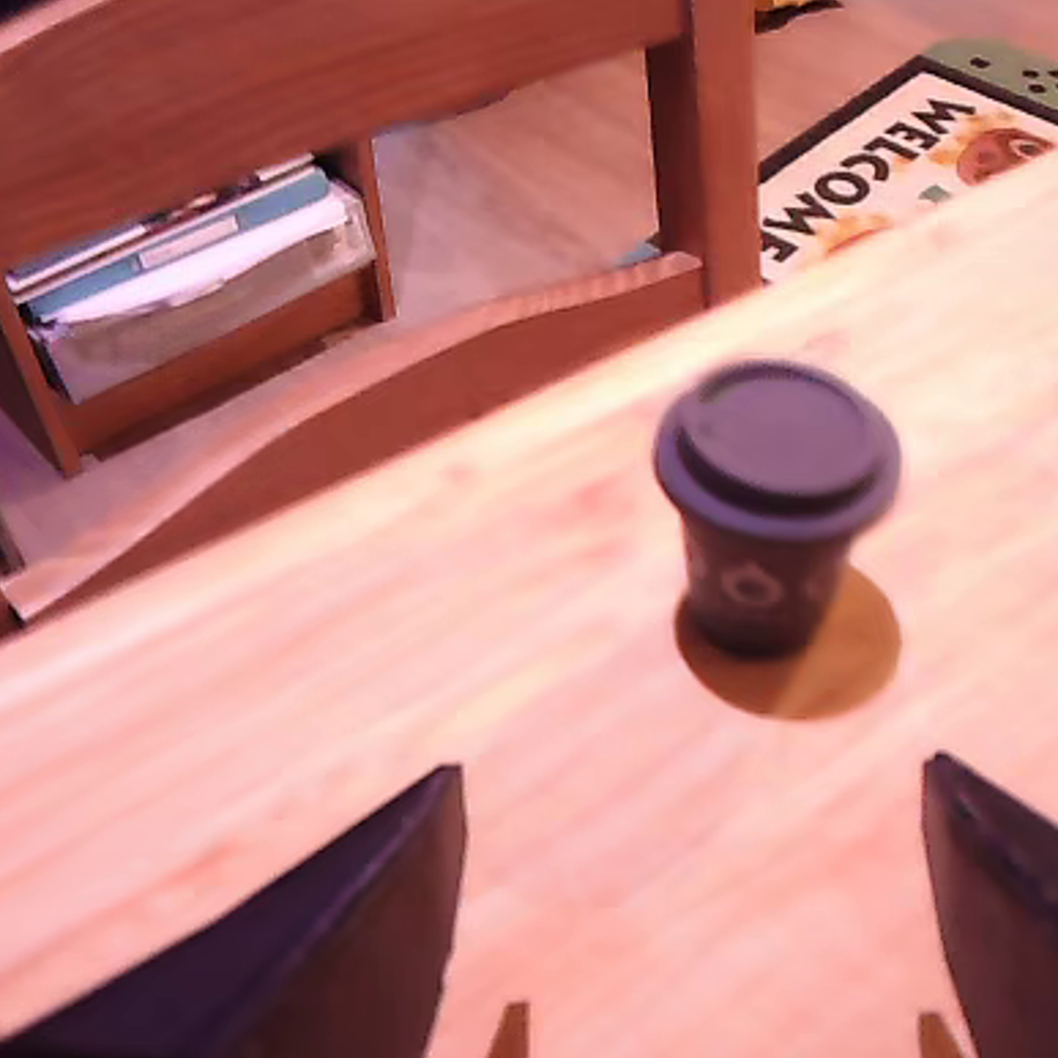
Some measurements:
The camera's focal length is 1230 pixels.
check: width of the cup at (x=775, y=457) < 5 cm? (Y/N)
Y
